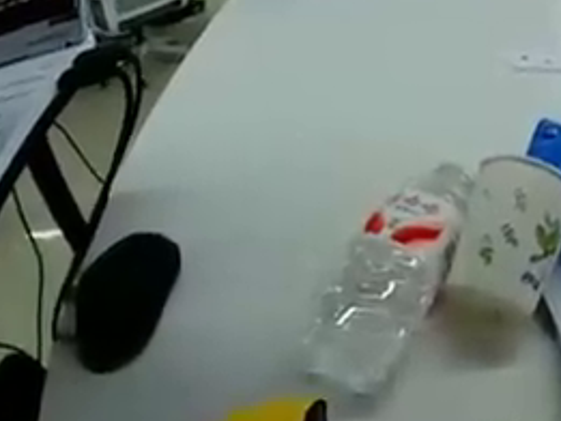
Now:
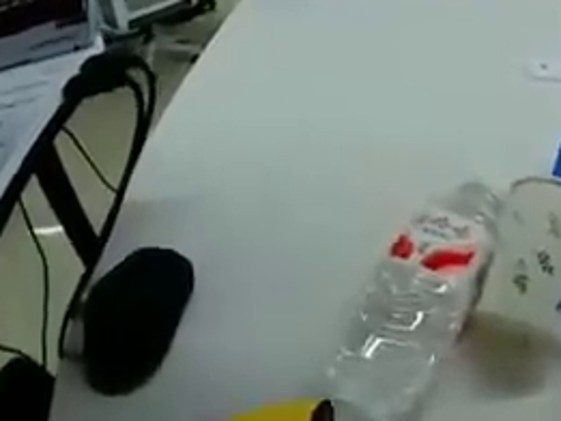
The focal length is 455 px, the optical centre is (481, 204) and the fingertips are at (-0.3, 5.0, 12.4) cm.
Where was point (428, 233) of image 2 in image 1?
[400, 210]
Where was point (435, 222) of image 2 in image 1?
[407, 200]
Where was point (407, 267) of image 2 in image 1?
[379, 242]
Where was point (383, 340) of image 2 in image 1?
[355, 309]
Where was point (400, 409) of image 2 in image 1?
[374, 378]
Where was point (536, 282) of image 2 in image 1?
[500, 254]
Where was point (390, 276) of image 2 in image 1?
[363, 250]
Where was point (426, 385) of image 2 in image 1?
[398, 356]
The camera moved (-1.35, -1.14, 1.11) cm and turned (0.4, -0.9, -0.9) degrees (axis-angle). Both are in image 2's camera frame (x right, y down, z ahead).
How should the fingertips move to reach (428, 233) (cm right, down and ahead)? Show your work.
Match in image 1: (400, 210)
Lens distortion: small
With the camera's turn undone = (400, 210) rotated by (-0.4, 0.9, 0.9) degrees = (407, 212)
Shift in x = 407 - 428 = -21 px
Pixels from centre = 407 - 481 = -74 px
Depth = (focal length * move right - pixels from centre * move ahead) / shift = (455 * (-1.35) - (-74) * 1.11) / (-21) = (-614.25 - (-82.14)) / (-21) = -532.11 / (-21) = 25.3 cm
Right of the camera = (x - centre x) * depth / focal length = (428 - 481) * 25.3 / 455 = -2.9 cm
Down from the camera = (y - centre y) * depth / focal length = (233 - 204) * 25.3 / 455 = 1.6 cm
From the fingertips = (right, down, depth) - fingertips = (-2.9, 1.6, 25.3) - (-0.3, 5.0, 12.4) = (-2.6, -3.4, 12.9) cm
Between the fingers? no
